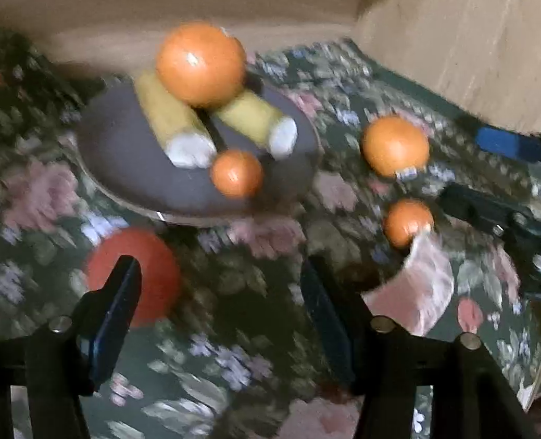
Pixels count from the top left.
true distance the spot at pixel [38, 336] to the spot at pixel [128, 383]: 0.090 metres.
depth of the spot at pixel [211, 359]: 0.153 metres.
camera proximity the spot at pixel [376, 128] vs the spot at pixel [332, 405]: The spot at pixel [332, 405].
the spot at pixel [128, 383] range from camera: 0.133 metres.
the spot at pixel [262, 325] range from camera: 0.172 metres.
range to the spot at pixel [191, 328]: 0.162 metres.
